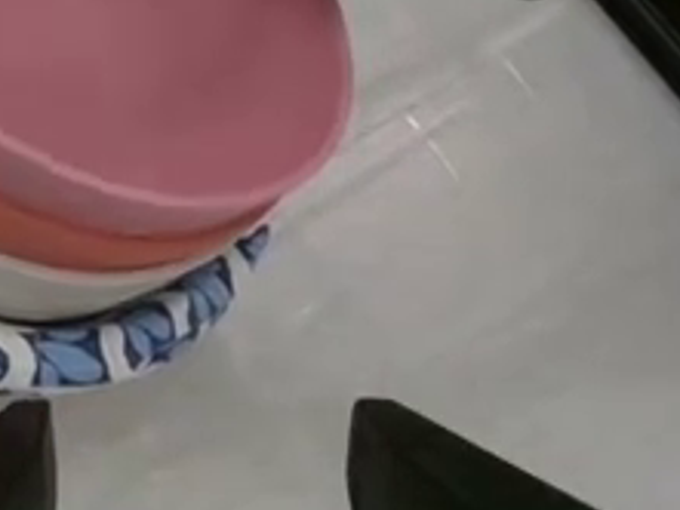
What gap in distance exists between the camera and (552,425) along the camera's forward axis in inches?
17.46

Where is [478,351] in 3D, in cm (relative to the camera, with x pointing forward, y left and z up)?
(43.8, -5.5, -4.1)

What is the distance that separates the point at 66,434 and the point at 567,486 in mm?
221

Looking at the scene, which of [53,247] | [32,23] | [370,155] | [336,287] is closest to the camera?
[53,247]

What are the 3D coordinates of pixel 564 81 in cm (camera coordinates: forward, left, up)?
(62.5, -12.5, 10.1)

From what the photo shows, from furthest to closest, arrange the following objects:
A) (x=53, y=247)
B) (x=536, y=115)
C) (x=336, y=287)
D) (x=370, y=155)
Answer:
(x=536, y=115) → (x=370, y=155) → (x=336, y=287) → (x=53, y=247)

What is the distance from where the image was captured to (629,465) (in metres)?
0.460

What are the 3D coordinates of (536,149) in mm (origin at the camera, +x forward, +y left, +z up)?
(561, -99, 55)

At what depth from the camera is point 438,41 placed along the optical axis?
0.562 metres

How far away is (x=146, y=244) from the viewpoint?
0.769 ft

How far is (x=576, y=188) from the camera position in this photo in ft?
1.847

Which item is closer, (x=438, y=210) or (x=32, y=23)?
(x=32, y=23)

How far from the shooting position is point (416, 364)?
1.345 ft

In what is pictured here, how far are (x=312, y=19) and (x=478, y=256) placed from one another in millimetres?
210

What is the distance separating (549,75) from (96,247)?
0.440m

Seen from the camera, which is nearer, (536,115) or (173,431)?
(173,431)

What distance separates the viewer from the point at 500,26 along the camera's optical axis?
2.027ft

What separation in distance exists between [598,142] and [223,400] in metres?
0.344

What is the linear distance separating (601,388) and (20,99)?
0.299 metres

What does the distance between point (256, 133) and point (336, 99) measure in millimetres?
26

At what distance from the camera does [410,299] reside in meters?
0.429

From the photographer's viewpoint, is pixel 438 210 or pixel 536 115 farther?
pixel 536 115

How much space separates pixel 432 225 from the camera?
46.8 cm
